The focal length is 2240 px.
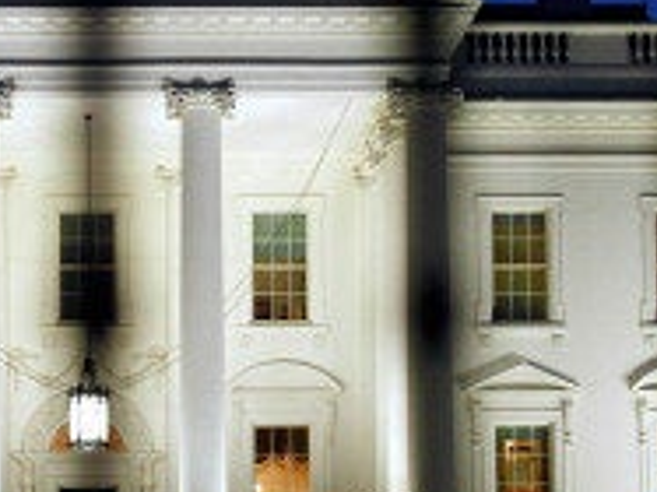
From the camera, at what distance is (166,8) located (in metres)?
30.6

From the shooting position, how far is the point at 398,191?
32.4m

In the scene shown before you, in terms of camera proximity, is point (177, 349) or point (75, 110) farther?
point (177, 349)

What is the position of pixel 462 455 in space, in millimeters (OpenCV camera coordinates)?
(2136, 3371, 36601)

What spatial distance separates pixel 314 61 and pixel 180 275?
11.8ft

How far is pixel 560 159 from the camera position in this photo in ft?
118

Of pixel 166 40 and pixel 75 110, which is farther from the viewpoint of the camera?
pixel 166 40

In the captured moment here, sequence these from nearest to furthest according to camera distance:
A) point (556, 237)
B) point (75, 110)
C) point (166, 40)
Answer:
point (75, 110)
point (166, 40)
point (556, 237)

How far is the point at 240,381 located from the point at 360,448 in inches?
88.0

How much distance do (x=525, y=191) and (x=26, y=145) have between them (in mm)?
8681

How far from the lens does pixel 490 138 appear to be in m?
35.7

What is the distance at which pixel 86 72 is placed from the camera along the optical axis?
292 centimetres

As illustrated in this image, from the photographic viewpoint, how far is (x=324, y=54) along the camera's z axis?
3173 cm

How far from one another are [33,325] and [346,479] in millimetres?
6132

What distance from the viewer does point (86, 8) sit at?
110 inches

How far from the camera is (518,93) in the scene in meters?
36.4

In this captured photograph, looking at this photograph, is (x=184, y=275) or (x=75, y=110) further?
(x=184, y=275)

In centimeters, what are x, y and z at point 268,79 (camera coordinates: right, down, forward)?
(-84, -236, 3169)

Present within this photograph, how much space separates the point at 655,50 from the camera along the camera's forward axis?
117 ft

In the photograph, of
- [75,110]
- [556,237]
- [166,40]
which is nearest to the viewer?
[75,110]

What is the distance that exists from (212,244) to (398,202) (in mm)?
2932

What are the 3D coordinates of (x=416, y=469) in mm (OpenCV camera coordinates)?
(1210, 3105, 31518)

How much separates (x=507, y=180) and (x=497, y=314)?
2456 mm
